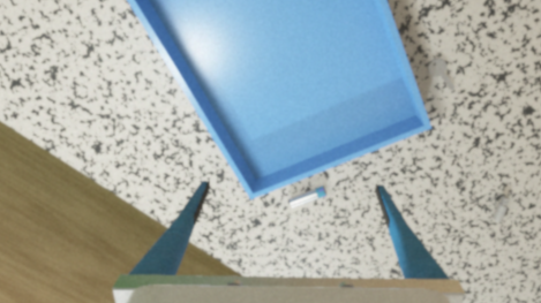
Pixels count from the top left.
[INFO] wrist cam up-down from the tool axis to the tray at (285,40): 0.9 inches up
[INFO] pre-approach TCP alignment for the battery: 0.6 inches to the right / 7.2 inches down
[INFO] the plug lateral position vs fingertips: 11.0 inches to the right
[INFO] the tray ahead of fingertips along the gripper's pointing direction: 10.1 inches
